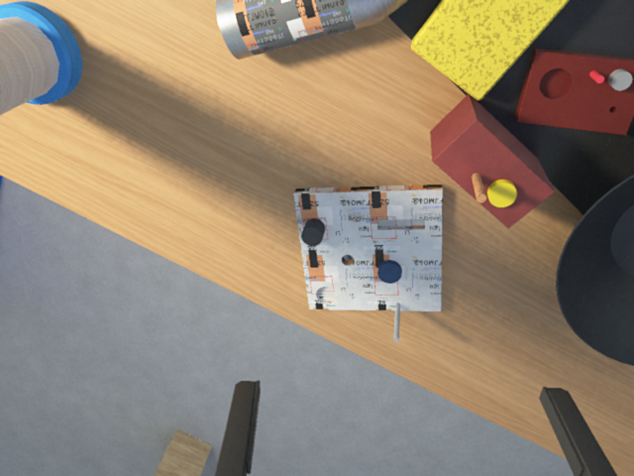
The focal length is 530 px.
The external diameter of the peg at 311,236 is 2.2 centimeters.
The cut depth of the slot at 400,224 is 0.8 centimeters.
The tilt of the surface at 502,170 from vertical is 90 deg.
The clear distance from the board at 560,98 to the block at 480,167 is 1.1 centimeters.
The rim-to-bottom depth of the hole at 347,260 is 1.1 centimeters.
